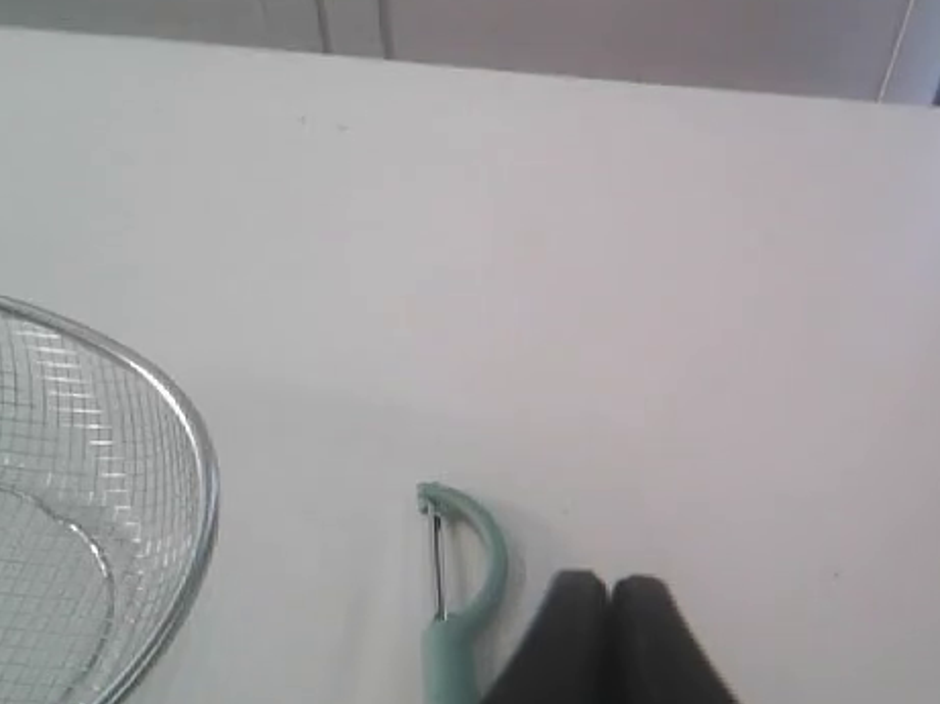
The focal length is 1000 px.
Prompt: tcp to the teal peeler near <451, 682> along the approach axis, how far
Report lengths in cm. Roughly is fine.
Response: 19 cm

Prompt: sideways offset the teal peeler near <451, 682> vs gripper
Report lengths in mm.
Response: left: 52 mm

